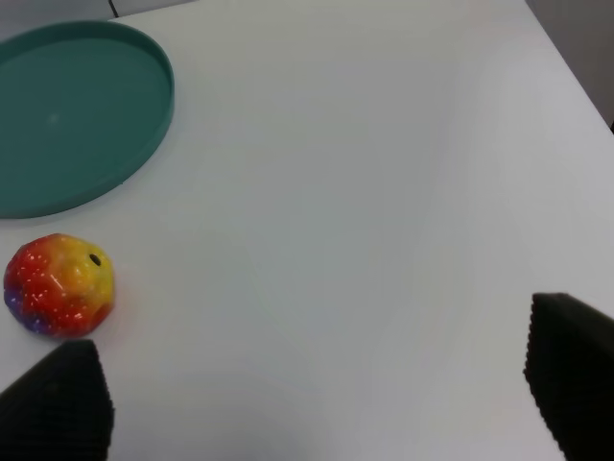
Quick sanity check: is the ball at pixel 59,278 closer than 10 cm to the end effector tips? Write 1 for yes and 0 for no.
0
